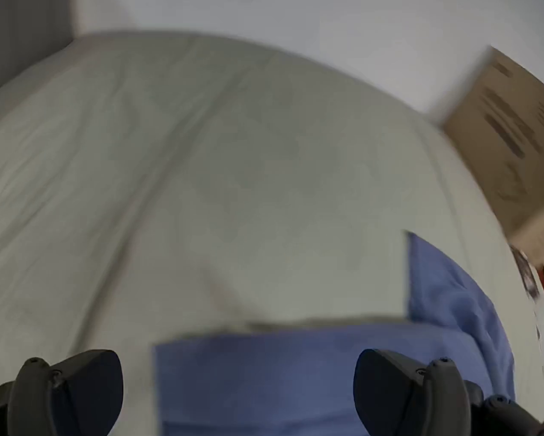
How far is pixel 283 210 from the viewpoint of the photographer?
26.9 centimetres

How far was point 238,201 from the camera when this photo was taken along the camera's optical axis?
10.12 inches

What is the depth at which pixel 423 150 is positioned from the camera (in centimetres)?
59.4

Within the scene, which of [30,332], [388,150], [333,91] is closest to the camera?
[30,332]

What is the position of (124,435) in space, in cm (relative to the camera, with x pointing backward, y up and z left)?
(-9.9, -14.9, 9.7)

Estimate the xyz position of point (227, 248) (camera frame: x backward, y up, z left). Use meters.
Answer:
(-0.219, -0.028, 0.041)

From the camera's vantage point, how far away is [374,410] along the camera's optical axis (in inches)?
2.68

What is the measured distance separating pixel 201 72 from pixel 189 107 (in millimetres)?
169

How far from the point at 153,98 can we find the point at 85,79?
7.80 inches

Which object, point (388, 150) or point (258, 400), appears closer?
point (258, 400)

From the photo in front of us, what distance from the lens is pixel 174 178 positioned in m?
0.249

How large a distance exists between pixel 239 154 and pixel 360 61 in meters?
0.756

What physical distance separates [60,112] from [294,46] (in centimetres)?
73.7

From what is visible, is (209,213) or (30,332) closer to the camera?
(30,332)

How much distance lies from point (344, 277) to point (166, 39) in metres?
0.810

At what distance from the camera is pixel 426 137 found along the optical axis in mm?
697

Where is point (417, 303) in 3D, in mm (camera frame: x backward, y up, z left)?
(-259, -99, -184)

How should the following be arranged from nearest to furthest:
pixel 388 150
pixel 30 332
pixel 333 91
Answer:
pixel 30 332 → pixel 388 150 → pixel 333 91

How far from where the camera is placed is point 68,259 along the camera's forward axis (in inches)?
6.23

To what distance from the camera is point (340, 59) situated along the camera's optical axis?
0.746 meters

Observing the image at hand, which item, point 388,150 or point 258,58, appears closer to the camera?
point 388,150

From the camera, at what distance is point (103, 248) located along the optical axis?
177 mm

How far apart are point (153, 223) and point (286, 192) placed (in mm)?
154
